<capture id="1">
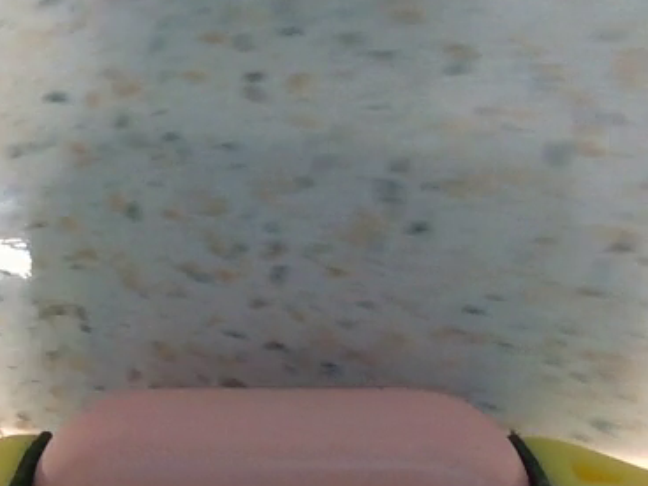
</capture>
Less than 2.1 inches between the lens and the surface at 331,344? no
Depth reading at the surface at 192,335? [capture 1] Relative to the camera, the surface at 192,335 sits at a depth of 3.7 inches.
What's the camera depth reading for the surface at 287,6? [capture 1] Along the camera's viewing axis, the surface at 287,6 is 3.1 inches out.
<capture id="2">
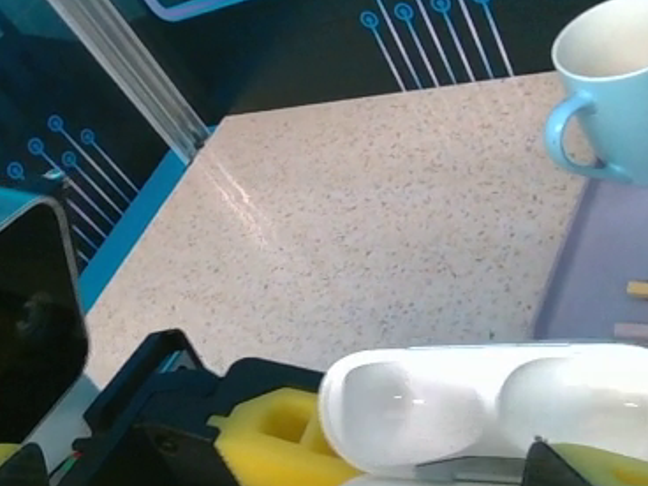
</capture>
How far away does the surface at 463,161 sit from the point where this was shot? The surface at 463,161 appears at a camera distance of 22.8 inches.
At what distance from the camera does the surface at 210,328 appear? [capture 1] From the look of it, the surface at 210,328 is 3.7 inches from the camera.
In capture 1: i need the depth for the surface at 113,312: From the lens, the surface at 113,312 is about 3.7 inches away.
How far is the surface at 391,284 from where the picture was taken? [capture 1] From the lens, the surface at 391,284 is about 3.6 inches away.
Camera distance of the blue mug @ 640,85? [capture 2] The camera's distance to the blue mug @ 640,85 comes out to 15.5 inches.
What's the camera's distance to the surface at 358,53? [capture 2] The camera is separated from the surface at 358,53 by 26.8 inches.
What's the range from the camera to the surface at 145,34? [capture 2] The depth of the surface at 145,34 is 31.3 inches.
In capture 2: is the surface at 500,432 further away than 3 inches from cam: yes
